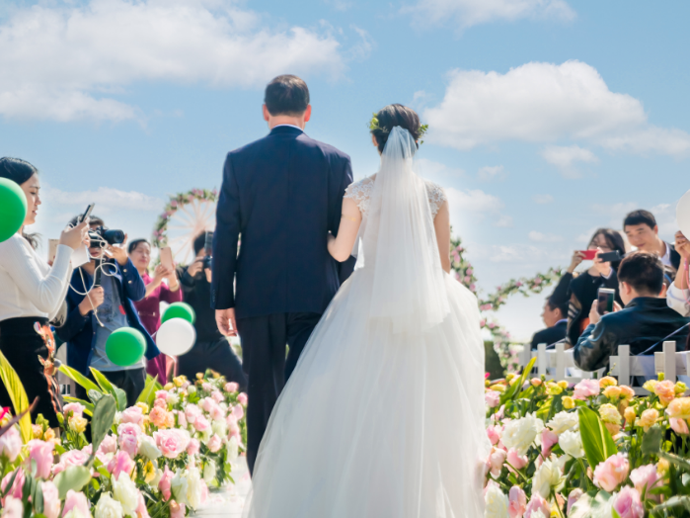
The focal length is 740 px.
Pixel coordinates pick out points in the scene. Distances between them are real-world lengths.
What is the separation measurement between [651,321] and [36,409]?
9.79 ft

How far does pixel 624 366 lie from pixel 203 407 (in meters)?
2.94

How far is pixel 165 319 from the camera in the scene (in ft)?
20.8

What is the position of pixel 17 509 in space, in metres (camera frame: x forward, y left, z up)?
(1.47, 0.64, -0.49)

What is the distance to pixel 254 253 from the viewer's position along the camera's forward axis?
360 centimetres

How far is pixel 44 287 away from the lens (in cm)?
333

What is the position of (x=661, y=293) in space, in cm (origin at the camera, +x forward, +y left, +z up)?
(406, -171, -18)

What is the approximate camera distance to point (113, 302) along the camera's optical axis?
16.6 feet

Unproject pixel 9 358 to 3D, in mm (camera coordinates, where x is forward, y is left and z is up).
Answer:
(3325, 1508, -445)

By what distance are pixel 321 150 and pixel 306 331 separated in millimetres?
889

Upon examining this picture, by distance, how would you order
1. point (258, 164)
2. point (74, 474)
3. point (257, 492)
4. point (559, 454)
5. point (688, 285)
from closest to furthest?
1. point (74, 474)
2. point (559, 454)
3. point (257, 492)
4. point (258, 164)
5. point (688, 285)

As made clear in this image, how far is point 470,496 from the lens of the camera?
9.37ft

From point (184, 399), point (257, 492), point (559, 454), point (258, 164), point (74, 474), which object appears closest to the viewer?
point (74, 474)

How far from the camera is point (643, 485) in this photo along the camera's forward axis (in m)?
1.66

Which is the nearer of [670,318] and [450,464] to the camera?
[450,464]

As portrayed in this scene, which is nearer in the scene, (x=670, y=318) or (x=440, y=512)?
(x=440, y=512)

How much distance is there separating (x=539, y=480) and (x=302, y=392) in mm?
1069

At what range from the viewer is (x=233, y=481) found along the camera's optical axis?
19.7 ft

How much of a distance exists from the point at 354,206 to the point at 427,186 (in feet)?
1.14

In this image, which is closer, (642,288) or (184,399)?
(642,288)

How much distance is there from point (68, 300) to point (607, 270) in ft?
12.5

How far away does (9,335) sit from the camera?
335 cm

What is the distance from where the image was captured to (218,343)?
22.2ft
